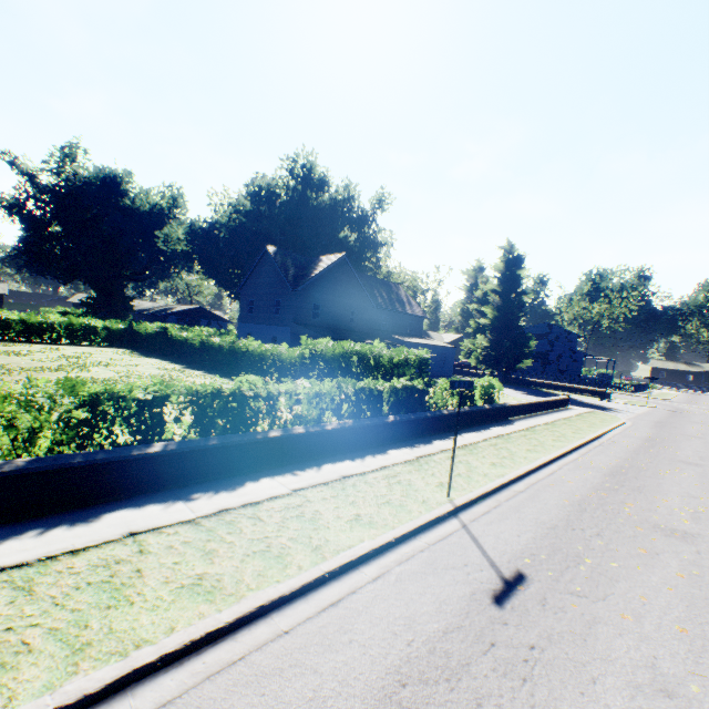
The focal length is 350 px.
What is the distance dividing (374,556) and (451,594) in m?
1.13

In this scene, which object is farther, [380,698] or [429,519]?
[429,519]

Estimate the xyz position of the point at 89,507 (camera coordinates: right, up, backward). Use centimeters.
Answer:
(-402, -233, -538)

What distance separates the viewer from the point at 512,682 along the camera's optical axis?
337 centimetres

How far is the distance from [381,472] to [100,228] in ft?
216

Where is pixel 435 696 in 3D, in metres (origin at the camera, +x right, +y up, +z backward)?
(0.73, -3.04, -3.16)

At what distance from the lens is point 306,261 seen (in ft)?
122

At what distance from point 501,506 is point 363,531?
3.37 metres

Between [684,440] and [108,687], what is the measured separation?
22.7m

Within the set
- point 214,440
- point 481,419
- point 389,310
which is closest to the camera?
point 214,440

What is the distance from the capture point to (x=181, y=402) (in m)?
7.05

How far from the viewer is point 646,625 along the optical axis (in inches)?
170

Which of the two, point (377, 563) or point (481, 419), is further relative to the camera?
point (481, 419)

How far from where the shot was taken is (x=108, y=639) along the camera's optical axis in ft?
10.6

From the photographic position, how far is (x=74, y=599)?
364 centimetres

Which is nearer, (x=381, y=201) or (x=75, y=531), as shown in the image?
(x=75, y=531)

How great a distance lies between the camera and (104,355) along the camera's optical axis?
25.4 m

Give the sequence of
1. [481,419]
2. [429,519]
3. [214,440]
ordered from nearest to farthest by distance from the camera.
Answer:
[429,519] < [214,440] < [481,419]

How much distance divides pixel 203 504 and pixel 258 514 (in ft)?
3.17

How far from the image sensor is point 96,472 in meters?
5.60

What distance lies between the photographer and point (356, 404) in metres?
10.5

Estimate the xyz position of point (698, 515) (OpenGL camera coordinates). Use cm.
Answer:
(769, -360, -792)

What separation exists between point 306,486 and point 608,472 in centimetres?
920
